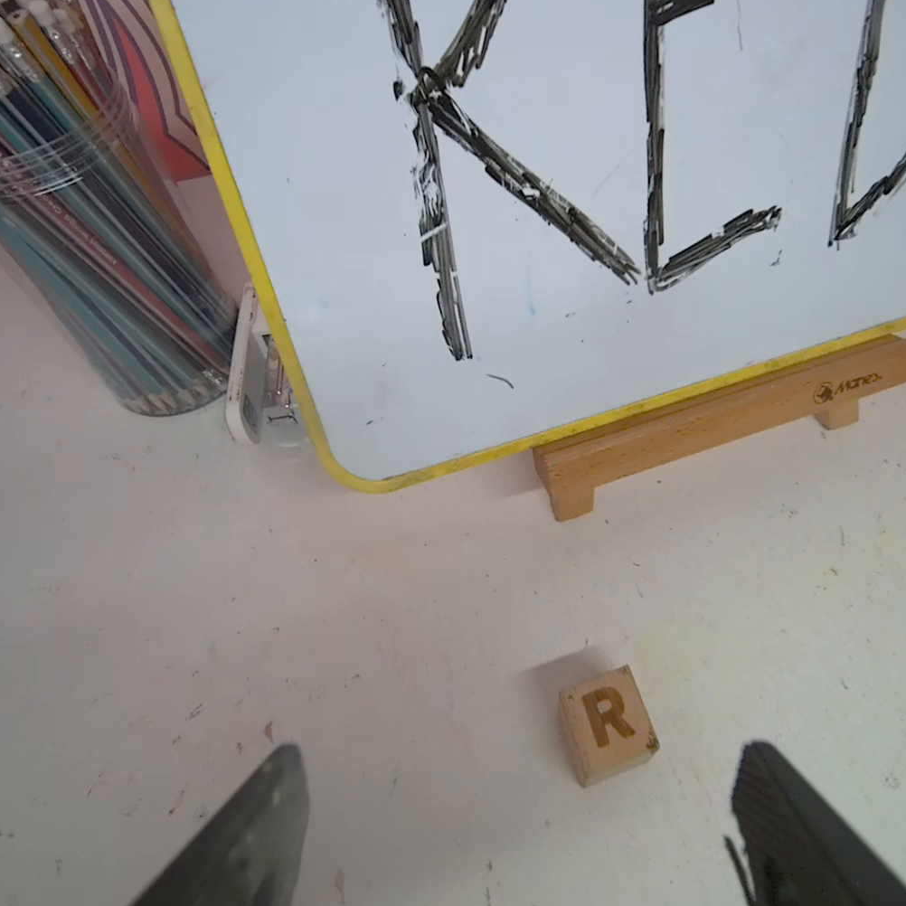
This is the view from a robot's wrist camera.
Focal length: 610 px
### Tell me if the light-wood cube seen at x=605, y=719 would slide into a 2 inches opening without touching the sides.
yes

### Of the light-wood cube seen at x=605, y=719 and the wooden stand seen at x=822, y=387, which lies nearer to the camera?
the light-wood cube

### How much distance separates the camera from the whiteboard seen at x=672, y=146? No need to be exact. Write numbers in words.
nine inches

